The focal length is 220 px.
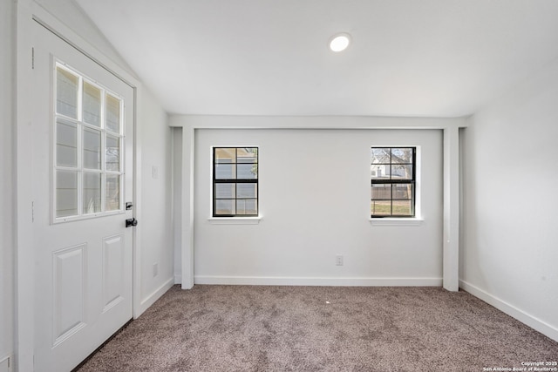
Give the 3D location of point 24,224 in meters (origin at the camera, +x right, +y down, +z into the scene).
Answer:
(-1.35, 0.20, 1.15)

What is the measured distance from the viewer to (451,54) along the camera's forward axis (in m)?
1.72

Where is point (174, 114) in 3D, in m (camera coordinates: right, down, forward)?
(-1.26, -0.87, 2.62)

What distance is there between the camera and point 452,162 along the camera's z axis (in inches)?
102

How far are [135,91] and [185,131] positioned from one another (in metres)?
0.67

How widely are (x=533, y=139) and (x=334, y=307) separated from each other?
2.37 metres

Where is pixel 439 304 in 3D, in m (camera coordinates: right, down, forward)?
(1.68, 1.24, 2.27)

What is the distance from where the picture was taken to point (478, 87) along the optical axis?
208cm

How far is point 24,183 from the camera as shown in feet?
3.79

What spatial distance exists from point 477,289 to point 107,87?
412 cm

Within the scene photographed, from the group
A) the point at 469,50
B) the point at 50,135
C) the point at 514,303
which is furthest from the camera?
the point at 514,303

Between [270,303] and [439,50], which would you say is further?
[270,303]

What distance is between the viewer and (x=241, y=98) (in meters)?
2.29

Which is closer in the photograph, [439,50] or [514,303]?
[439,50]

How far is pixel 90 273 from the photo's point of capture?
1.56m

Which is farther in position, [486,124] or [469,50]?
[486,124]

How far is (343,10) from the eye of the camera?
1461 millimetres

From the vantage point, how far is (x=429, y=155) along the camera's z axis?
272 cm

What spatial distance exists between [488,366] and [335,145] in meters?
2.27

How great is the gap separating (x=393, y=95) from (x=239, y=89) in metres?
1.57

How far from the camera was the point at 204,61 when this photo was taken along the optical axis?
6.05 feet

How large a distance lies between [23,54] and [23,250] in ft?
3.39

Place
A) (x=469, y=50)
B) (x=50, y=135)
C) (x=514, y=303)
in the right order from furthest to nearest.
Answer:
(x=514, y=303)
(x=469, y=50)
(x=50, y=135)
